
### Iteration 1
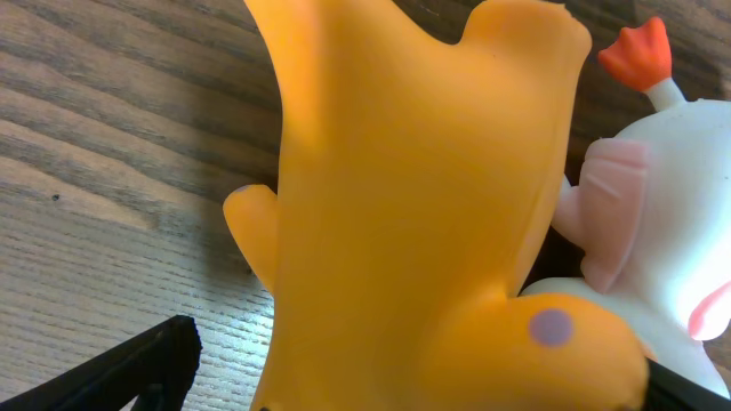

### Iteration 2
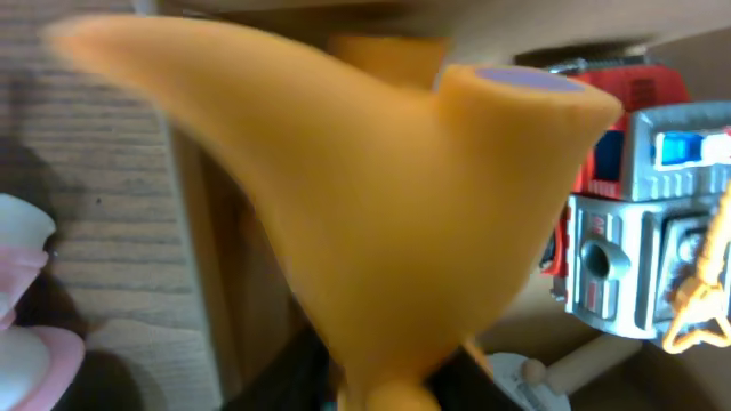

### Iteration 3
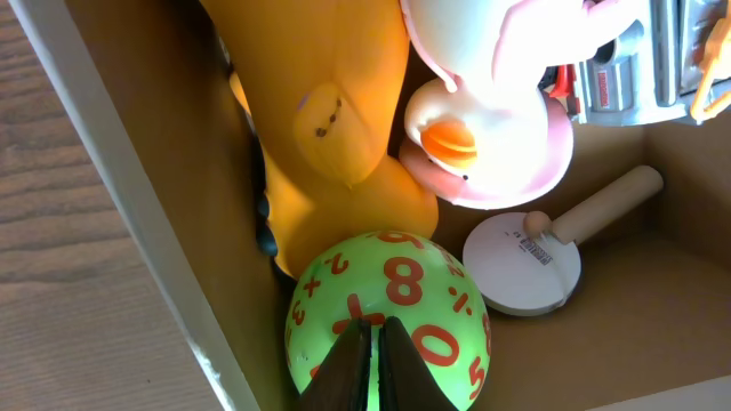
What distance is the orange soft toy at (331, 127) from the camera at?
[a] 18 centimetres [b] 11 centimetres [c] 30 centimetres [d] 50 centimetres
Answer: b
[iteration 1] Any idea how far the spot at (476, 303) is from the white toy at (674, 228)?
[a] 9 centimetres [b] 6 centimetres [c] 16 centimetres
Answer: b
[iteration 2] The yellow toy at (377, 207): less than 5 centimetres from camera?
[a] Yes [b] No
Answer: b
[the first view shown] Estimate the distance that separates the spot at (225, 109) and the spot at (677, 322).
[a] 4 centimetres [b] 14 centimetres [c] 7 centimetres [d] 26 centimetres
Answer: b
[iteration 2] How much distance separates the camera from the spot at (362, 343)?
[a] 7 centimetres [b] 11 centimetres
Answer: a
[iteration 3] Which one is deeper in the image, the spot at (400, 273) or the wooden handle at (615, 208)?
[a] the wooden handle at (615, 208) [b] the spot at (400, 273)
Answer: a
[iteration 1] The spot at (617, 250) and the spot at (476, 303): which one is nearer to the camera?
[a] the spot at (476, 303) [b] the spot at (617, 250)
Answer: a
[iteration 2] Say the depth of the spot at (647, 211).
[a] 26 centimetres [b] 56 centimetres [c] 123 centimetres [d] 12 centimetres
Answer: d
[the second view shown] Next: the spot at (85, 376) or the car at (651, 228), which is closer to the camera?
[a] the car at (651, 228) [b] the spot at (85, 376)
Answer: a
